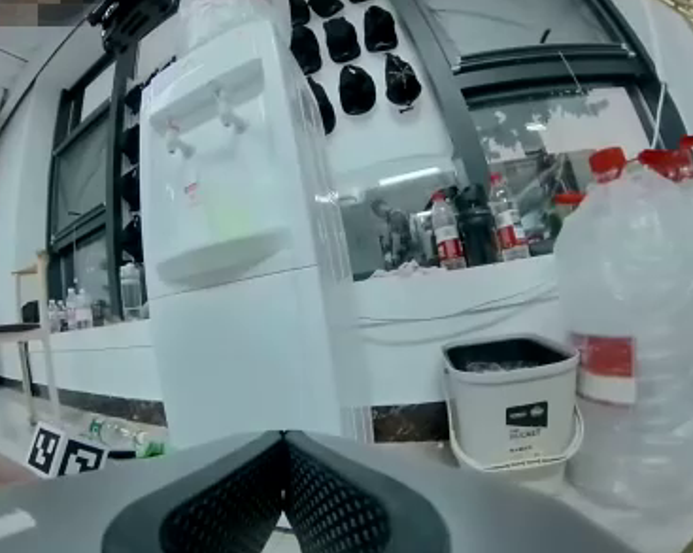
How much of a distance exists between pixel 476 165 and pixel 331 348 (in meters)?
0.786

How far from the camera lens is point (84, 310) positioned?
996mm

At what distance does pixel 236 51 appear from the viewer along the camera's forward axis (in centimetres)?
37.5

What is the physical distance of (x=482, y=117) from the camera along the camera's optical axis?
95.5 cm

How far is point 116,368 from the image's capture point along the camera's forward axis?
0.815 metres

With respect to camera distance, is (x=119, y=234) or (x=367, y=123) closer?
(x=367, y=123)

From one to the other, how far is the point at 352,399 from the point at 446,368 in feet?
0.556

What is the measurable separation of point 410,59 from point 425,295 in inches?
37.22

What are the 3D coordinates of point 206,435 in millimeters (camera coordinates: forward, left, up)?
(357, 204, -243)

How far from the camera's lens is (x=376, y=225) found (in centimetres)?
105.6

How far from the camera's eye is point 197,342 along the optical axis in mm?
365

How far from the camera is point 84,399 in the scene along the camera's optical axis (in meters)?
0.858

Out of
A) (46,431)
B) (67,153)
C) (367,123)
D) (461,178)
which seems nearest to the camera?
(46,431)

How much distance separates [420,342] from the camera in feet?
2.032

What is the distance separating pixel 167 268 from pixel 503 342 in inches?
25.24

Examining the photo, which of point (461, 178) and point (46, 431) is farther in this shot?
point (461, 178)

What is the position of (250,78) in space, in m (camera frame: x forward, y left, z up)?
(0.387, 0.139, 0.319)

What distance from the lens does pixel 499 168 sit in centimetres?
94.8

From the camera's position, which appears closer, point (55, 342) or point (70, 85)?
point (55, 342)

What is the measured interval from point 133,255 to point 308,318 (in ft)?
4.501

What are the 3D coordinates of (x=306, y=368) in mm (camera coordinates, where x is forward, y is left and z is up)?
(335, 46, -114)

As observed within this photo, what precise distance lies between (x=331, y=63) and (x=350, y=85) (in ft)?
0.676

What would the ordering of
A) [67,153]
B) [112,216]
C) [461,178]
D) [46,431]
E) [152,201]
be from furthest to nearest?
[67,153] > [112,216] > [461,178] > [152,201] > [46,431]
